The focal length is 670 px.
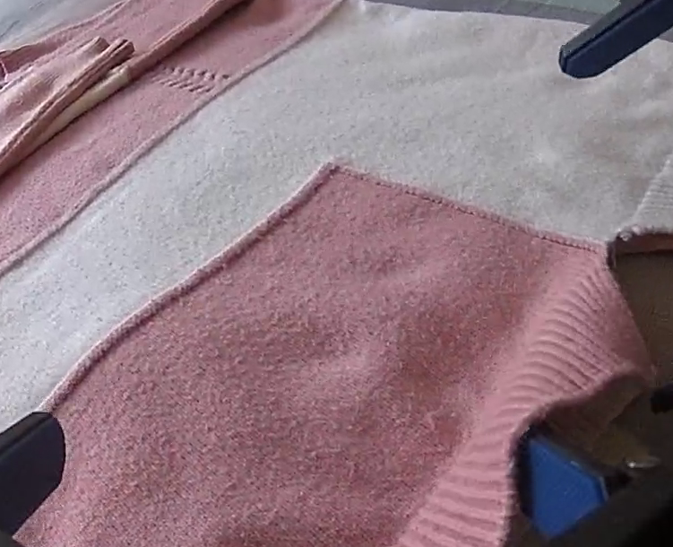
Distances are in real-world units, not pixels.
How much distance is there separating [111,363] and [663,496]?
0.598 ft

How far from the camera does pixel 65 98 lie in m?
0.384

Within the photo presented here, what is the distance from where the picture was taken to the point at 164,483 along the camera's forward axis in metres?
0.183

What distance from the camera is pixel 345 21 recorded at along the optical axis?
0.385 metres

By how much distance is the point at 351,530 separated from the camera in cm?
16.3

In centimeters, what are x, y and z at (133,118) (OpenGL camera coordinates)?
(-11.4, 8.8, -36.1)

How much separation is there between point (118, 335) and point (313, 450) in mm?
87

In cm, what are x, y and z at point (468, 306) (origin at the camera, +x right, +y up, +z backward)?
(4.1, -1.0, -20.8)

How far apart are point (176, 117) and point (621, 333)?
0.861 feet

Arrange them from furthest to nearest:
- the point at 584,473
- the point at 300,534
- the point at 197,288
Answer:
1. the point at 197,288
2. the point at 300,534
3. the point at 584,473

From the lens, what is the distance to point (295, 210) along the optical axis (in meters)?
0.267

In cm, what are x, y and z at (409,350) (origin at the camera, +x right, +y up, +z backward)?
(2.2, -2.3, -20.0)

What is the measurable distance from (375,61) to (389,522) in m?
0.254

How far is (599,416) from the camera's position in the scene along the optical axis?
0.151 meters

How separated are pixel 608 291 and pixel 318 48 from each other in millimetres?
251

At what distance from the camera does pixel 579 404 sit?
0.147 meters

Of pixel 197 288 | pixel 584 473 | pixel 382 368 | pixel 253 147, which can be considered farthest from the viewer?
pixel 253 147

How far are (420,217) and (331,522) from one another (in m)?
0.120

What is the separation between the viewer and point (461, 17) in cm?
34.9

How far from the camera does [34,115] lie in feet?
1.230

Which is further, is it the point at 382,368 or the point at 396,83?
the point at 396,83

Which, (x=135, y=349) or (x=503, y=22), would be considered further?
(x=503, y=22)

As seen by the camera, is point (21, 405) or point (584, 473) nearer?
point (584, 473)
